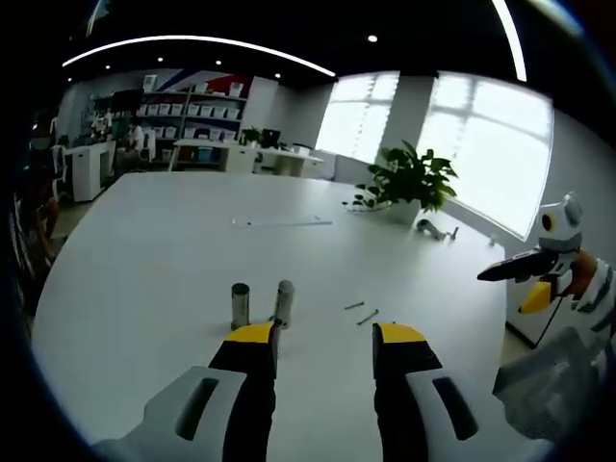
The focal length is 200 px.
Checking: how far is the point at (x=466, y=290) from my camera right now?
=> I'd estimate 17.2 in.
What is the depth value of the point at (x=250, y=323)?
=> The depth is 8.7 in.
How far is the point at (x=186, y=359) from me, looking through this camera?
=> That's 5.8 in.
